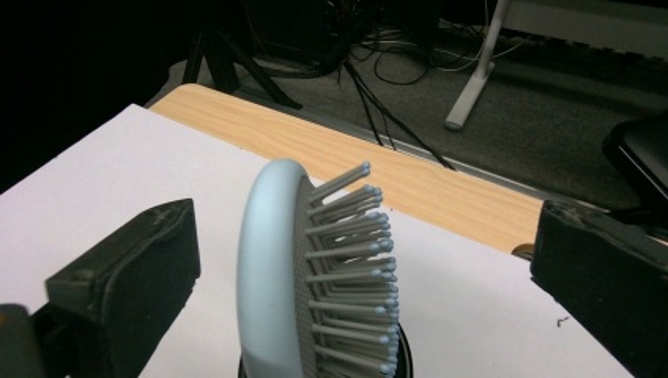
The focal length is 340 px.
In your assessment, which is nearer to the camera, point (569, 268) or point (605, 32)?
point (569, 268)

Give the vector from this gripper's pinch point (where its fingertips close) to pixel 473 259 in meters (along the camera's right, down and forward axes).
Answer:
(0.119, 0.058, 0.200)

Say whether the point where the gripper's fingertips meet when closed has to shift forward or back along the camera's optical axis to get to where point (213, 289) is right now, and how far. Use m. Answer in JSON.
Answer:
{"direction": "forward", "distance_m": 0.195}

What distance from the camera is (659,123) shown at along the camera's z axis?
73.4 centimetres

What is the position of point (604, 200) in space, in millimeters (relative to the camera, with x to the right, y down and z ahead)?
(901, 42, 1130)

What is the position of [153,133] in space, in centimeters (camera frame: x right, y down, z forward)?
(-23.5, -7.2, 44.6)

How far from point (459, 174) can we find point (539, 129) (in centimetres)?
116.7

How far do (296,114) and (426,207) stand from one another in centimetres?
118.2

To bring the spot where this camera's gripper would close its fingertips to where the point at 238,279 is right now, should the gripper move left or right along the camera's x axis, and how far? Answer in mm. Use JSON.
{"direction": "left", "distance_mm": 29}

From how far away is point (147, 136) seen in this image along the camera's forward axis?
0.44m

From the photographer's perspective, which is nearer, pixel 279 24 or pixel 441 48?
pixel 279 24

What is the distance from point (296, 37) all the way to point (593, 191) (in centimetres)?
131.8

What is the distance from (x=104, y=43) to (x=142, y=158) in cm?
87.5

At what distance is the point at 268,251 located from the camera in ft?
0.24

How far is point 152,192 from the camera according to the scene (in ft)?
1.25

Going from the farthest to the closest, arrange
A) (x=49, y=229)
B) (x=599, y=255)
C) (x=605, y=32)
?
(x=605, y=32)
(x=49, y=229)
(x=599, y=255)

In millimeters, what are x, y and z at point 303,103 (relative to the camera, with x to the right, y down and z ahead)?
(-134, -381, 1533)

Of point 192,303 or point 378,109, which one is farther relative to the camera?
point 378,109

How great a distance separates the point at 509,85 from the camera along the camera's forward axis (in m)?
1.52

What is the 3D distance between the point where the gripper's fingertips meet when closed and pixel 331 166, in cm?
31.4

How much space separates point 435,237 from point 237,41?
1.31 m

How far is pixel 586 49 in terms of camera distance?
5.479 feet

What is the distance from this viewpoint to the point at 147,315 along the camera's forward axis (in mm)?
65

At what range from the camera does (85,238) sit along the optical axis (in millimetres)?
347

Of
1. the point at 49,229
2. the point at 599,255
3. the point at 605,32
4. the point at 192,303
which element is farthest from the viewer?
the point at 605,32

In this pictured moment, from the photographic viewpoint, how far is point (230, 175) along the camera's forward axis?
1.290ft
